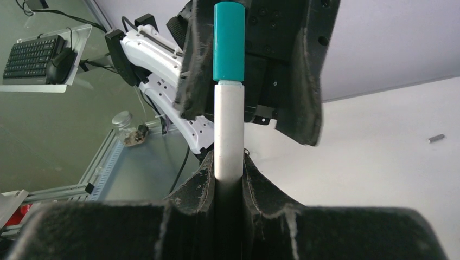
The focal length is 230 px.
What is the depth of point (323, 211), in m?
0.034
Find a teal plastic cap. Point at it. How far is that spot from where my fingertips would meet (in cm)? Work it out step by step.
Where the fingertips would meet: pixel (229, 156), depth ≈ 14.9 cm
Teal plastic cap: pixel (229, 10), depth ≈ 8.9 cm
Forward = object depth − fingertip depth = 8.9 − 14.9 = -6.0 cm
Right of the fingertips ≈ 0.1 cm
Down from the fingertips ≈ -6.3 cm
Straight-line distance = √(forward² + right² + down²) = √((-6.0)² + 0.1² + (-6.3)²) = 8.7 cm
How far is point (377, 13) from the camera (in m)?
0.616
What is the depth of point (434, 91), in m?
0.645
